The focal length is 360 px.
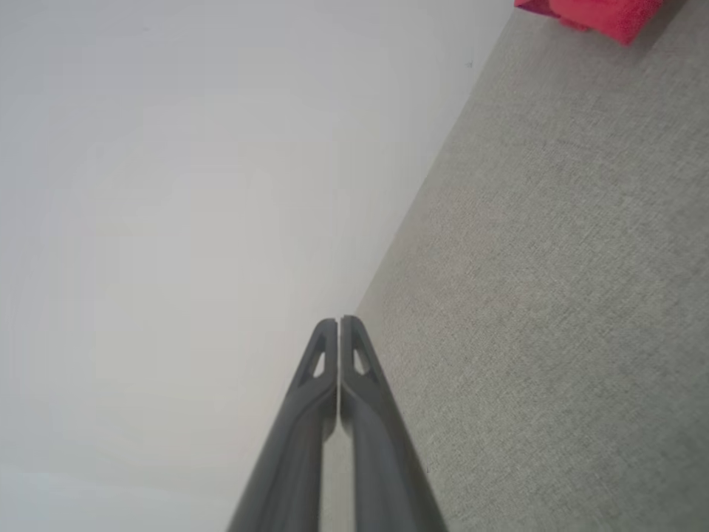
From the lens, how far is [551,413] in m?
0.18

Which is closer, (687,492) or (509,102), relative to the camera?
(687,492)

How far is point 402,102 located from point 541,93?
30.3cm

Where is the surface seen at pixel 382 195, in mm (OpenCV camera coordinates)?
(45, -113, 586)

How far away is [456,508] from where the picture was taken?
21.1 centimetres

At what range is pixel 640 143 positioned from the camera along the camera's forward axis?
0.565 feet

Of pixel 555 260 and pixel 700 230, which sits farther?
pixel 555 260

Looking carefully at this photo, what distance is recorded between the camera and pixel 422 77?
20.38 inches

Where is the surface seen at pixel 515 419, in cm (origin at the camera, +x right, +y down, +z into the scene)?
(8.3, 7.9, 19.2)

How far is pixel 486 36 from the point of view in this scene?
50.6 cm

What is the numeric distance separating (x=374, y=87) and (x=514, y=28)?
8.31 inches

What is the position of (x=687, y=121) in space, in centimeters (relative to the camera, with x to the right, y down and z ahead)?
(14.0, -6.1, 15.5)

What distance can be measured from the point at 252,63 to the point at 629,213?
1.454 ft

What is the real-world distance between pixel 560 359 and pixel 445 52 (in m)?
0.48

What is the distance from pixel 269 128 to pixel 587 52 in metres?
0.37

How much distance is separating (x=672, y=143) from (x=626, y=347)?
0.293ft

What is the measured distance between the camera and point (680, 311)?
0.457ft

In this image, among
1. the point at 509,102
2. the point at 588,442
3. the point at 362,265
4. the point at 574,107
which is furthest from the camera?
the point at 362,265

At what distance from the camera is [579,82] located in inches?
8.68

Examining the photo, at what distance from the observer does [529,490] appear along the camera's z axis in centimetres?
17.6

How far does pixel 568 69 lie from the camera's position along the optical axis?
234mm

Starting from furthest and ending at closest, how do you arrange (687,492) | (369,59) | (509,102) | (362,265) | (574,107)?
(362,265), (369,59), (509,102), (574,107), (687,492)

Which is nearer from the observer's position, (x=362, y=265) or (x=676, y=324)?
(x=676, y=324)
